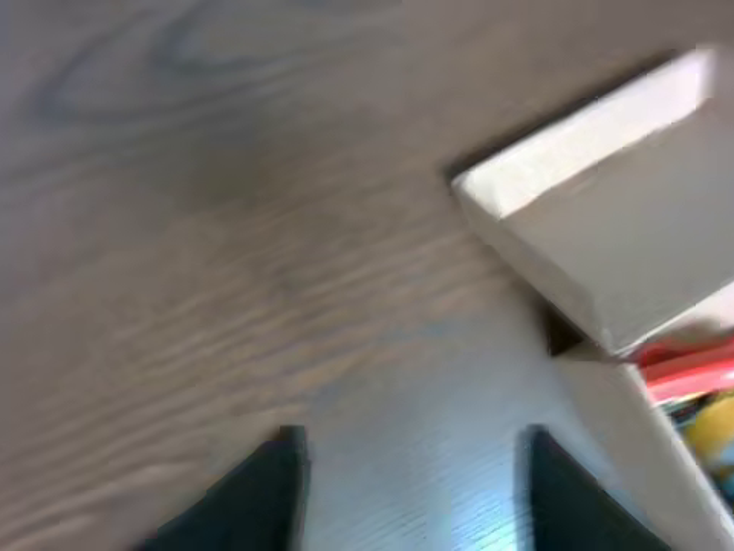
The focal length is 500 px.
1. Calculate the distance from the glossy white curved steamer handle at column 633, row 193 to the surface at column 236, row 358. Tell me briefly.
I don't see any glossy white curved steamer handle in this image.
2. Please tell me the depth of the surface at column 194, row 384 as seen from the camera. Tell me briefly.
Maybe 0.319 metres.
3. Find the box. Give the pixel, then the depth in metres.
column 678, row 199, 0.268 metres
